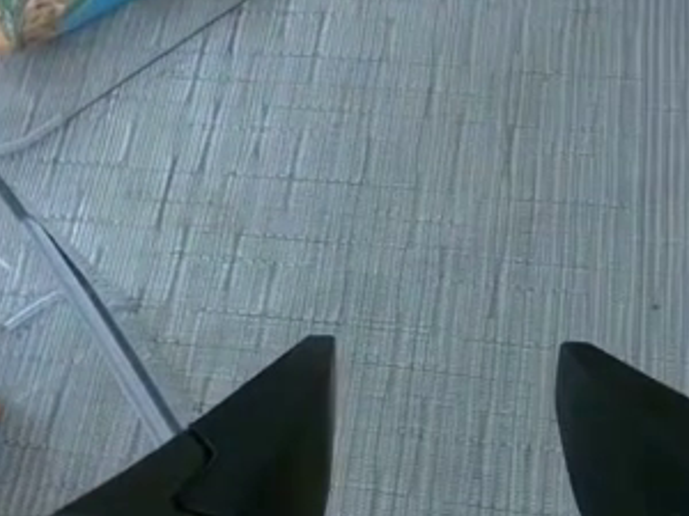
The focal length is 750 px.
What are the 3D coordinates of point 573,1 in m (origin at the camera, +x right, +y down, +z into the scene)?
(0.095, -0.107, 0.301)

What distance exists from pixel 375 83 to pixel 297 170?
4.9 cm

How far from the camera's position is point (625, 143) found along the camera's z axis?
277 mm

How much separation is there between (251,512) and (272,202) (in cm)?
23.0

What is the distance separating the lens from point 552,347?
0.256 m

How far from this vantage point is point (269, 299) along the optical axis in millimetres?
276

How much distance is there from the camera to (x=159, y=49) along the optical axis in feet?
1.046

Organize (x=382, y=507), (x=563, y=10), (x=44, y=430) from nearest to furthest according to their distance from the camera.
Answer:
(x=382, y=507), (x=44, y=430), (x=563, y=10)

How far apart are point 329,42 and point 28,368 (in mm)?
173

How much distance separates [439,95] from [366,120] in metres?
0.031

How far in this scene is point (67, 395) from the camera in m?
0.274

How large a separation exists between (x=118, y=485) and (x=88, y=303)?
0.232 meters

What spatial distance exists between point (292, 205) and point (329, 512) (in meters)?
0.113

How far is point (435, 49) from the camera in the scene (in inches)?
11.89

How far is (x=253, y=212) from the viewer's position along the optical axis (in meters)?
0.289

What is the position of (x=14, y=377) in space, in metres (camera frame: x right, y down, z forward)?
(-0.120, 0.044, 0.279)

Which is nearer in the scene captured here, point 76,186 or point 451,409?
point 451,409

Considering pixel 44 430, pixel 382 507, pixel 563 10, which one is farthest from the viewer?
pixel 563 10

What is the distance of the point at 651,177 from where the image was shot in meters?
0.271

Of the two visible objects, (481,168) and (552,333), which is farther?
(481,168)

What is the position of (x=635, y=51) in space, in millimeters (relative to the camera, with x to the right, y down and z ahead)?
(117, -83, 290)

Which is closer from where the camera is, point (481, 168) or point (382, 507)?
point (382, 507)

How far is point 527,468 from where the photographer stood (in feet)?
0.801
